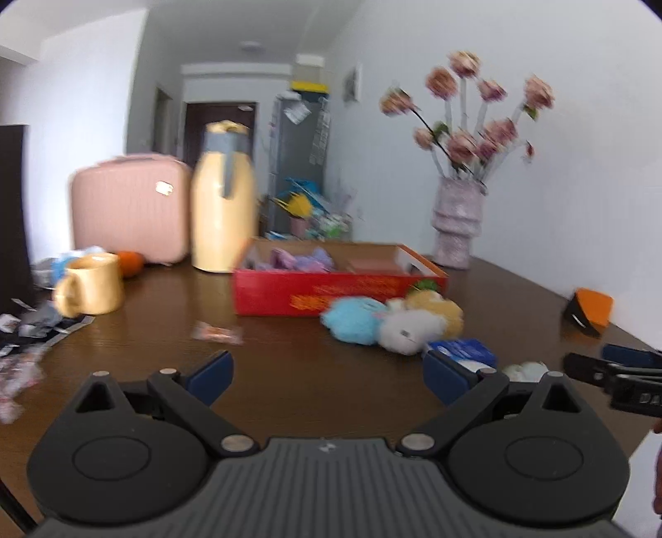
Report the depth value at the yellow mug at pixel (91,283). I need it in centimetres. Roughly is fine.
36
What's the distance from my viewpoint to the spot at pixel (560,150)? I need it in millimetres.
584
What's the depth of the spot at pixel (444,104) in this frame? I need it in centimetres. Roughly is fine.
108
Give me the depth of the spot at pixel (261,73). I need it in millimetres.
3802
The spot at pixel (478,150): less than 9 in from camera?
no
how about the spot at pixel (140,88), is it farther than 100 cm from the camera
yes
